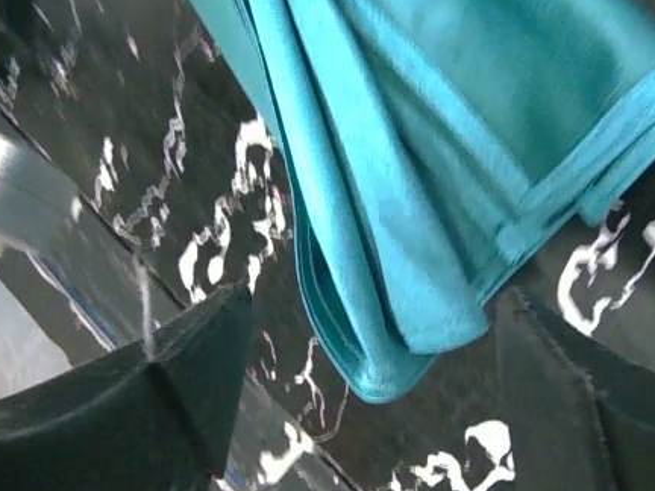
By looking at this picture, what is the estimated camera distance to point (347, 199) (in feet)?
0.625

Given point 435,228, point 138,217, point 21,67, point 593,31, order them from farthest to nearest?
point 21,67, point 138,217, point 435,228, point 593,31

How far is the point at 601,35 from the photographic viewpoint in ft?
0.461

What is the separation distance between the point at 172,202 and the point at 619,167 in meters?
0.206

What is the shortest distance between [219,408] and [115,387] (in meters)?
0.041

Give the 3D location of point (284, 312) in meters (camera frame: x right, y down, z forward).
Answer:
(-0.017, 0.028, 0.277)

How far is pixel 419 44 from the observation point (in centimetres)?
18.6

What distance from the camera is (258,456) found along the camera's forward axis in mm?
330

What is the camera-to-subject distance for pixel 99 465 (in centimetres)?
8.0

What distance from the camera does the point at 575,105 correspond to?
154mm

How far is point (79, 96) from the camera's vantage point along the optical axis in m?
0.321

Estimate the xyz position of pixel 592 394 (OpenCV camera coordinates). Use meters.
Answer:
(0.034, 0.019, 0.081)

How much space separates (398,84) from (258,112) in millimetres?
72

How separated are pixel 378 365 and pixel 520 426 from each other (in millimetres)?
76

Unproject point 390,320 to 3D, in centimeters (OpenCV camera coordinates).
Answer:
(1.9, 2.2, 19.5)

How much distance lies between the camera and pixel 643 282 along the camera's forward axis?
17.2cm

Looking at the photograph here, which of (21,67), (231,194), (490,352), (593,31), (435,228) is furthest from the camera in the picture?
(21,67)

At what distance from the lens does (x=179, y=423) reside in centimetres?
10.7

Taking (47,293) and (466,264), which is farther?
(47,293)

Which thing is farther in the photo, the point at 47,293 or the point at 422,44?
the point at 47,293

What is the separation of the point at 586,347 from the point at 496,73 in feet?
0.316

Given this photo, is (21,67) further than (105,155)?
Yes

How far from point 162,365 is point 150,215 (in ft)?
0.739
